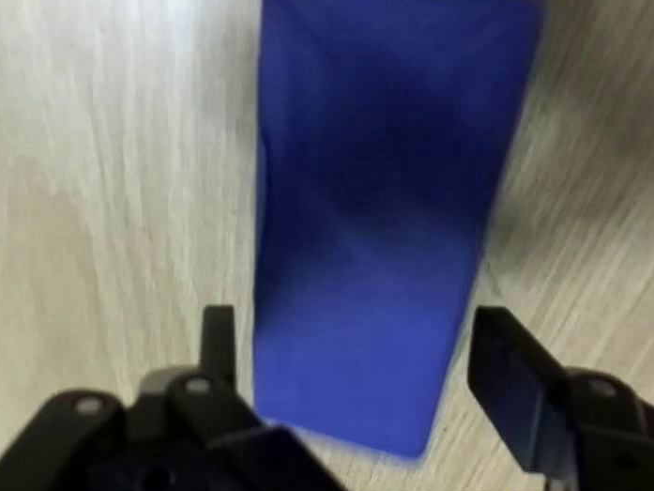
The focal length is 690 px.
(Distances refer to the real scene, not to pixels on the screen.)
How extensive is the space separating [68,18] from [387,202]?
0.304 feet

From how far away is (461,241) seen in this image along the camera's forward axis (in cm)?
14.5

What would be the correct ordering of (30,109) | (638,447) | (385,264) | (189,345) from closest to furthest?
(638,447) < (385,264) < (30,109) < (189,345)

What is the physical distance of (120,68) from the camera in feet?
0.568

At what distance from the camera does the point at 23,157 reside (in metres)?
0.188

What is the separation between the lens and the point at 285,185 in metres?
0.143

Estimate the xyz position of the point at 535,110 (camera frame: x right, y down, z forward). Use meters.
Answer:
(0.050, -0.033, 0.179)

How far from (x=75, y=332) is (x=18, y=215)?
1.95 inches

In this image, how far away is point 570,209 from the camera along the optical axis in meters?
0.197

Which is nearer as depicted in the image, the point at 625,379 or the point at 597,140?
the point at 597,140

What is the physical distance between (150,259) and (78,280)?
27mm

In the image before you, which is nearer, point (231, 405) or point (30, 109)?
point (231, 405)

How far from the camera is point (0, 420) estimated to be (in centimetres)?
25.8

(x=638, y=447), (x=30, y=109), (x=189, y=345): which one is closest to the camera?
(x=638, y=447)

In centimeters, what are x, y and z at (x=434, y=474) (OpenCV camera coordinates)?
(4.0, 8.8, 27.0)

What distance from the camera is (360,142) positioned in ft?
0.450

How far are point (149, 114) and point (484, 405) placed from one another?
11.1 centimetres

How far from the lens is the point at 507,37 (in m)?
0.126

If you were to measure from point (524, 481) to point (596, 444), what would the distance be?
0.584 feet

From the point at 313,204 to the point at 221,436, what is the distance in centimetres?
5.8

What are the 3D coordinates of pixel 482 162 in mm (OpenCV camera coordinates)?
(29, -16, 137)

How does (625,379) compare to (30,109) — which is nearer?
(30,109)

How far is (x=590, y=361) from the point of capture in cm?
23.0
